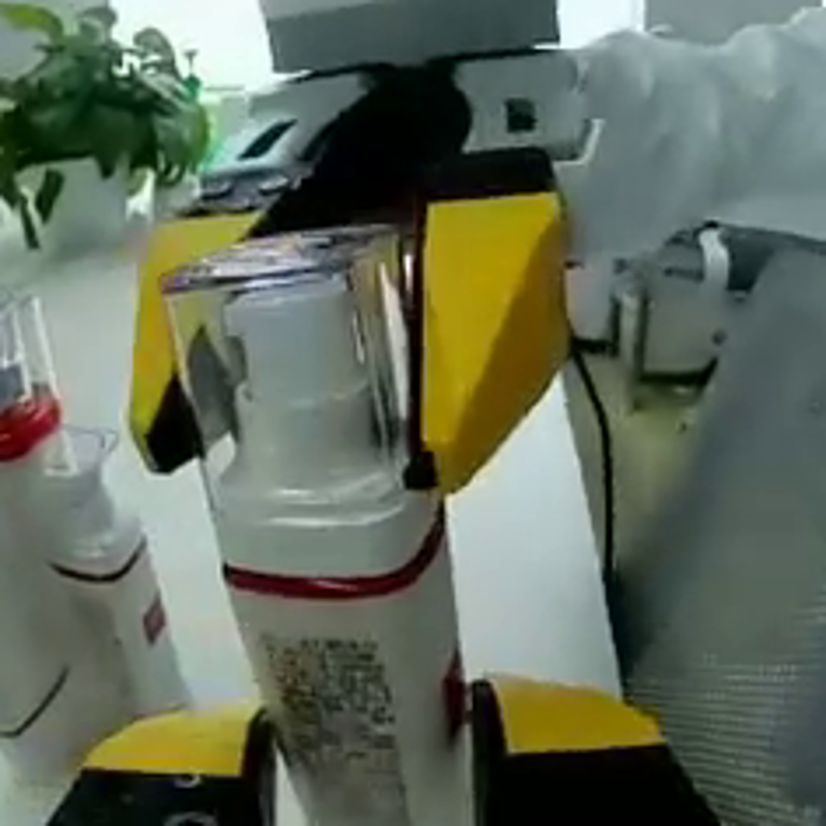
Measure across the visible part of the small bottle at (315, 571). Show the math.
Real size: about 2.8 cm
Opposite edges: (229, 587), (446, 549)
Apparent size = sqrt((446 - 229)^2 + (587 - 549)^2) = 220 px
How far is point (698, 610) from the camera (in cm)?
27.1
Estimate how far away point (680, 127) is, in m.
0.25
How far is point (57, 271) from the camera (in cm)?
86.3
